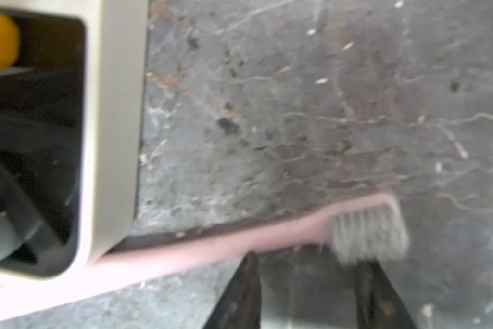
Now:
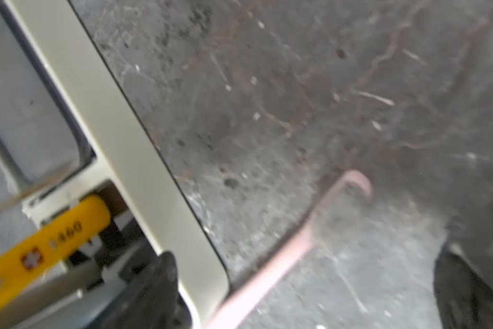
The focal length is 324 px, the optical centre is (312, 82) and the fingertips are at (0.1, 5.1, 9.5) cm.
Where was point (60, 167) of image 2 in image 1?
out of view
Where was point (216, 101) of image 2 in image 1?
[283, 34]
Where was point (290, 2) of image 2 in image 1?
[444, 9]
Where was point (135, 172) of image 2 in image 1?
[116, 35]
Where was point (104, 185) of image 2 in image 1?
[55, 19]
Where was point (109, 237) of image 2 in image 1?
out of view
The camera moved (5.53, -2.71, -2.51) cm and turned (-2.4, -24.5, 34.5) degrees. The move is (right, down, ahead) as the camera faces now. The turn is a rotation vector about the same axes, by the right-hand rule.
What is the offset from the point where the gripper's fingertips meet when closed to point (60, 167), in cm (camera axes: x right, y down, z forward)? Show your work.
Same point in image 1: out of view, so can't triangulate
Depth by eye ≈ 12.8 cm
Right of the camera ≈ -9.9 cm
Down from the camera ≈ 3.1 cm
From the fingertips = (right, down, depth) - fingertips = (-9.9, 3.1, 12.8) - (0.1, 5.1, 9.5) = (-10.0, -2.0, 3.3) cm
If I closed now, would that point be between the fingertips? no
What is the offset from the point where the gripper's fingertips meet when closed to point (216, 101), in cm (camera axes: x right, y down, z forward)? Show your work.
Same point in image 1: (283, 34)
Lens distortion: small
Corrected for the turn = (283, 34) rotated by (2.4, 24.5, -34.5) degrees = (389, 3)
Parallax in x = 389 - 216 = 173 px
Pixels from centre = 389 - 312 = 77 px
Depth = (focal length · move right - pixels from centre · move ahead) / parallax = (324 · 5.53 - 77 · (-2.51)) / 173 = (1791.72 - (-193.27)) / 173 = 1984.99 / 173 = 11.5 cm
Right of the camera = (x - centre x) · depth / focal length = (216 - 312) · 11.5 / 324 = -3.4 cm
Down from the camera = (y - centre y) · depth / focal length = (101 - 82) · 11.5 / 324 = 0.7 cm
From the fingertips = (right, down, depth) - fingertips = (-3.4, 0.7, 11.5) - (0.1, 5.1, 9.5) = (-3.5, -4.4, 2.0) cm
If I closed now, would that point be between the fingertips? no
